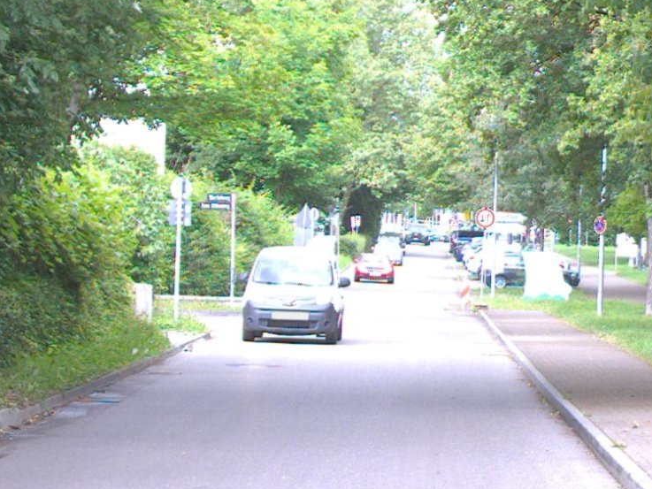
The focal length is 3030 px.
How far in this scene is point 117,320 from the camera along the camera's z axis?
4321cm

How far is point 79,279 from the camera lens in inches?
1610

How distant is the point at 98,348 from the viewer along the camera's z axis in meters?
40.0

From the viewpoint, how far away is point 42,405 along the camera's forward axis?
99.9 feet

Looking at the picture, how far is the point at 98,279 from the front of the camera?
1653 inches

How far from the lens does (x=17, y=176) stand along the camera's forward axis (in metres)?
30.6

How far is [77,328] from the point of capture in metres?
39.3
